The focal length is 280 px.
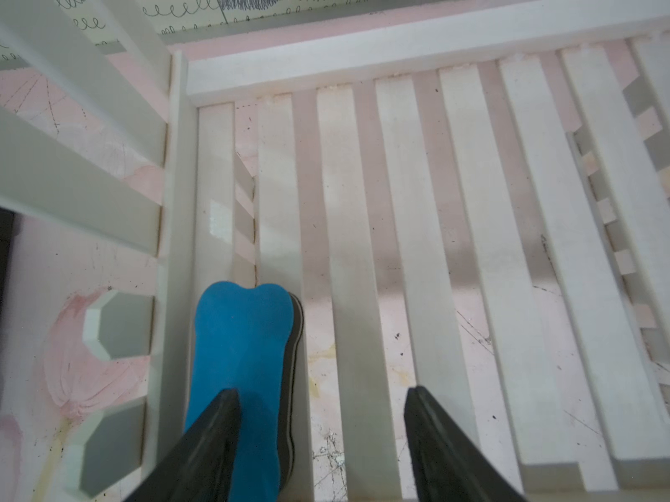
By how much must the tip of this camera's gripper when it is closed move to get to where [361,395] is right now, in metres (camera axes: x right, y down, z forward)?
(0.014, 0.004, 0.014)

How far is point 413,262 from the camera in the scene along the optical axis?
0.121 meters

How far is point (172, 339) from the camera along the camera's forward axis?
0.108m

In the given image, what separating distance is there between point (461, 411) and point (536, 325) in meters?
0.042

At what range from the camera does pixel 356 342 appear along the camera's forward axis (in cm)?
11.5

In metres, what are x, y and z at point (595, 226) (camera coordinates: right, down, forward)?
(0.106, -0.009, 0.120)

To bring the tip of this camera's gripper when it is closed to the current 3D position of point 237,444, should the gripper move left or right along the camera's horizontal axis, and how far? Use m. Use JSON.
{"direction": "left", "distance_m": 0.026}

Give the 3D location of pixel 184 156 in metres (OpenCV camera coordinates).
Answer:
(-0.073, -0.043, 0.133)

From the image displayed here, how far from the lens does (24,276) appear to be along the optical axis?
0.275 m

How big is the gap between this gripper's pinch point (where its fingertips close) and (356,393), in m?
0.019

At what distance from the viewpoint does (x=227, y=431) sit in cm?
7.8

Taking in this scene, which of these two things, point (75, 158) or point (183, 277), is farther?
point (183, 277)

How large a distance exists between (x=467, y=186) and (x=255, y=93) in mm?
112

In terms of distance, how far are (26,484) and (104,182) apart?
312mm

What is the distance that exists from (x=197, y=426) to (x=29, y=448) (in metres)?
0.308

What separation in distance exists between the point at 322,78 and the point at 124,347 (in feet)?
0.447

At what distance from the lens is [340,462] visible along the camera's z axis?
222 millimetres

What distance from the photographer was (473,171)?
129mm

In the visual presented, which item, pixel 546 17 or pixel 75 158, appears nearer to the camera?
pixel 75 158

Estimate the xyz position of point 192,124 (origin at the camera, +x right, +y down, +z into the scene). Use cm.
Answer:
(-7.4, -6.1, 14.1)

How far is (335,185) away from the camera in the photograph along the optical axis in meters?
0.131

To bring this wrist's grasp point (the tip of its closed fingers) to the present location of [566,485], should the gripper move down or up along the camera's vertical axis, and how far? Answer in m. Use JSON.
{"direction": "down", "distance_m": 0.025}

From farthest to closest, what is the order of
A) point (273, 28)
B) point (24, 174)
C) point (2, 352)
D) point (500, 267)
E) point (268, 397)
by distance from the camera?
1. point (273, 28)
2. point (2, 352)
3. point (500, 267)
4. point (268, 397)
5. point (24, 174)

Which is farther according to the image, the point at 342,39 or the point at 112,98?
the point at 342,39

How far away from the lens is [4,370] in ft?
0.836

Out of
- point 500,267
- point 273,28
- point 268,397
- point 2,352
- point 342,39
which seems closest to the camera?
point 268,397

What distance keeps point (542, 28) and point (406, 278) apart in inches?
4.99
